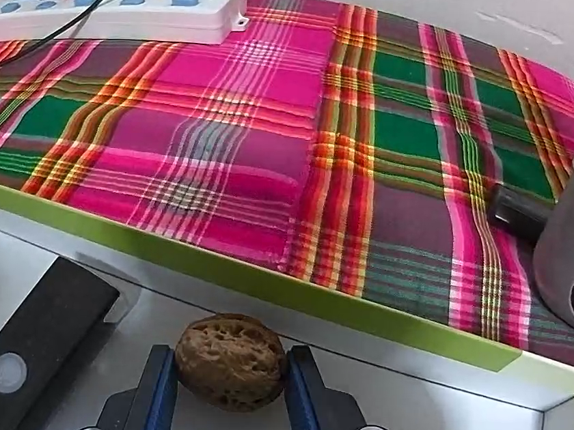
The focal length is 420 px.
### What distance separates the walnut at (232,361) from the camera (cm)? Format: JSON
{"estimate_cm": 11}

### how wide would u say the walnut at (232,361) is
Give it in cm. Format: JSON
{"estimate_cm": 3}

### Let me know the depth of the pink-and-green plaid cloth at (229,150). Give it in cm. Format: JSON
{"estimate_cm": 19}

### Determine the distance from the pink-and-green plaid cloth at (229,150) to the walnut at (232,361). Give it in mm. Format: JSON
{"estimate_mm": 114}

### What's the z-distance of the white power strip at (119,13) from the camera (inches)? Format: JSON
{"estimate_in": 10}

